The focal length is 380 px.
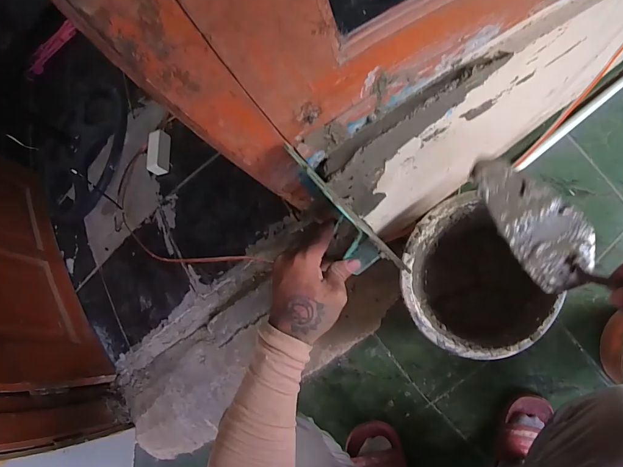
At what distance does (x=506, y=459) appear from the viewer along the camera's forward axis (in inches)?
22.18

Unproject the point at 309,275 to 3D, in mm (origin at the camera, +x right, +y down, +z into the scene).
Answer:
(-3, 40, 359)

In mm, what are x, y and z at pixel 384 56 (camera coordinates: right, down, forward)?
(48, -129, 248)

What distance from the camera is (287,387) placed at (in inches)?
14.04

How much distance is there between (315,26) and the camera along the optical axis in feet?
0.62

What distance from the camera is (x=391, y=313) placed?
2.400ft

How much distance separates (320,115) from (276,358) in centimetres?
22.7

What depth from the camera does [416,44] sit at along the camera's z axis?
0.828 feet

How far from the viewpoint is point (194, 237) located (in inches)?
35.24

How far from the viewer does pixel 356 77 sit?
0.830ft

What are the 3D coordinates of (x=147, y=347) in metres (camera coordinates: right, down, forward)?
(-0.453, 0.301, 0.893)

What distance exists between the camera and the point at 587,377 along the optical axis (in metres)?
0.57

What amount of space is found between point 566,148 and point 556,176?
72 millimetres

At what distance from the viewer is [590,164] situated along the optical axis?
0.64 metres
